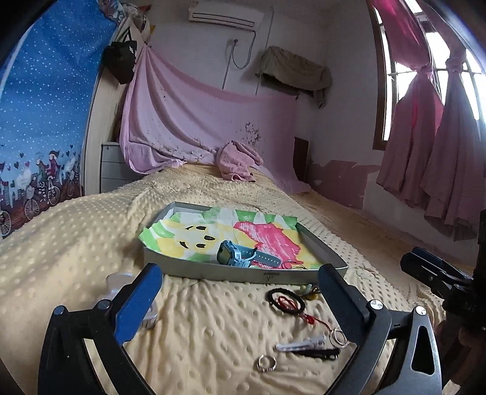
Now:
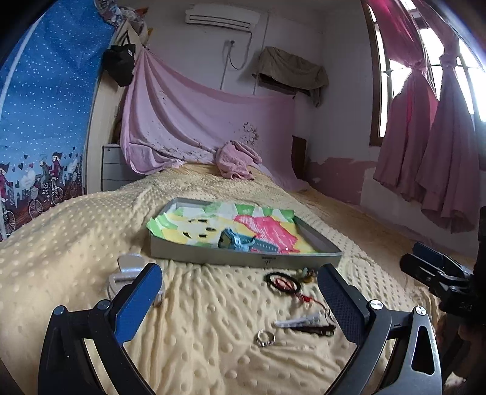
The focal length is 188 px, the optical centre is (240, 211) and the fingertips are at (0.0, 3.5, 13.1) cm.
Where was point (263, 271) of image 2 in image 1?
[265, 288]
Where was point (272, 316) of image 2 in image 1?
[274, 339]
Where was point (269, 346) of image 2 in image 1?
[270, 372]
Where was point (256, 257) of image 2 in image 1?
[257, 272]
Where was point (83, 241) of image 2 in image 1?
[72, 252]
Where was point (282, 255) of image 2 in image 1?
[285, 269]
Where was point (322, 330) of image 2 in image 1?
[326, 354]
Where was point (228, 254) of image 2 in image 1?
[227, 269]
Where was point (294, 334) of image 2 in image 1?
[296, 359]
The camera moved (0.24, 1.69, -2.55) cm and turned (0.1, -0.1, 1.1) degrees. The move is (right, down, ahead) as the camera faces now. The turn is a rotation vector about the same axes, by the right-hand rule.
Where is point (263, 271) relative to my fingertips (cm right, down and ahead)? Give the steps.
Match in image 1: (265, 288)
Lens distortion: too large to triangulate
Depth ≈ 27.3 cm
Right of the camera ≈ 3.5 cm
Down from the camera ≈ 9.1 cm
Offset = (right, down, depth) − fingertips = (3.5, 9.1, 27.3) − (0.0, 3.5, 13.1) = (3.5, 5.6, 14.2) cm
Between the fingers? no
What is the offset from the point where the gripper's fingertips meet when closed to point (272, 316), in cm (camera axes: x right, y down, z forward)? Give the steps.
Match in image 1: (274, 339)
Lens distortion: too large to triangulate
Depth ≈ 19.4 cm
Right of the camera ≈ 3.9 cm
Down from the camera ≈ 12.3 cm
Offset = (right, down, depth) − fingertips = (3.9, 12.3, 19.4) − (0.0, 3.5, 13.1) = (3.9, 8.8, 6.3) cm
Between the fingers? no
